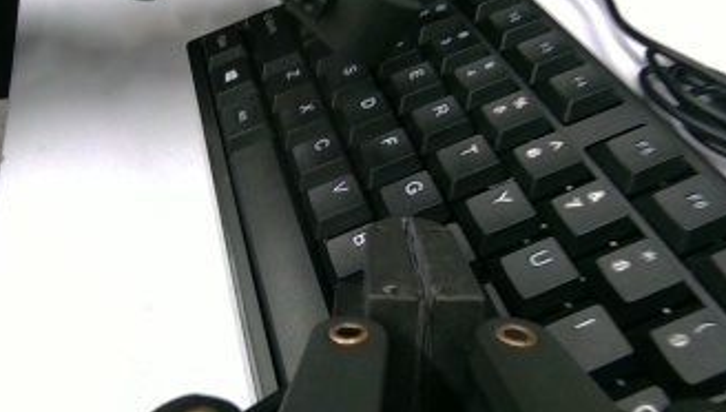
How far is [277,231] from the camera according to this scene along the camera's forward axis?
13.7 cm

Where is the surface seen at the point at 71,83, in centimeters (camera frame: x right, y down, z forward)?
(-13.9, -5.9, 22.8)

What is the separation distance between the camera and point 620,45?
180mm

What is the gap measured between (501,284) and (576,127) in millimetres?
55

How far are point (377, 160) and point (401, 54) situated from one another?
0.155 feet

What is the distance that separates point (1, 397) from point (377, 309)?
13.5 cm

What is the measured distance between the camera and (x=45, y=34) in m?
0.26

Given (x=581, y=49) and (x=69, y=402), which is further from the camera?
(x=581, y=49)

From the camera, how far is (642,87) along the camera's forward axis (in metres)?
0.16

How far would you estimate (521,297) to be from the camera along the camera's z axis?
11.1 cm

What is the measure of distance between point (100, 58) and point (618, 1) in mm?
234

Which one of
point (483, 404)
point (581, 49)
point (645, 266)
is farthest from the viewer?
point (581, 49)

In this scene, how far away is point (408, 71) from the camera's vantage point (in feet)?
0.53

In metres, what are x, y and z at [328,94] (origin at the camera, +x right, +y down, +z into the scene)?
(-0.012, -0.038, 0.167)

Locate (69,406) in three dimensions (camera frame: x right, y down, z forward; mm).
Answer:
(-84, 58, 134)

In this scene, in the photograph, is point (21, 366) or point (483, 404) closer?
point (483, 404)

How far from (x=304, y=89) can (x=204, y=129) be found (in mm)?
39

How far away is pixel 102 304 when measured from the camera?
0.499ft

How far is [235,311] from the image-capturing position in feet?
0.47

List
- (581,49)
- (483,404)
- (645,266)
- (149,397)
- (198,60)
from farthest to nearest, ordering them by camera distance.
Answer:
(198,60), (581,49), (149,397), (645,266), (483,404)

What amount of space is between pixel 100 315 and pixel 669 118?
19.2 centimetres

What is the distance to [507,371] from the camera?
63 mm

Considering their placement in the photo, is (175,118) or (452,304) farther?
(175,118)
